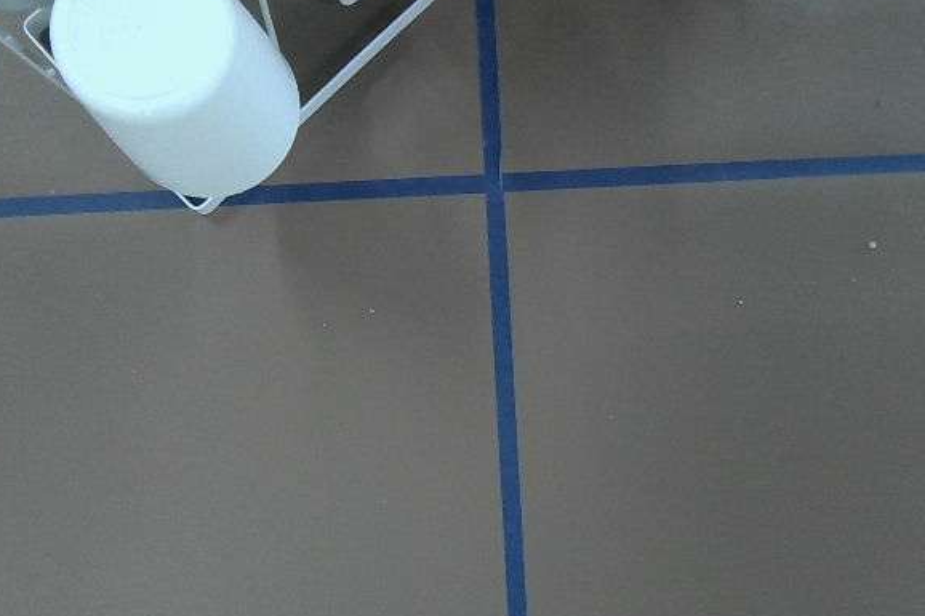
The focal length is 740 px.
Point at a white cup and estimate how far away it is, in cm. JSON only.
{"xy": [176, 79], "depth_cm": 22.4}
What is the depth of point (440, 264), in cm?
38.5
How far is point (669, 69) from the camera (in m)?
0.39
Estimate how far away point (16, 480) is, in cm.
38.1
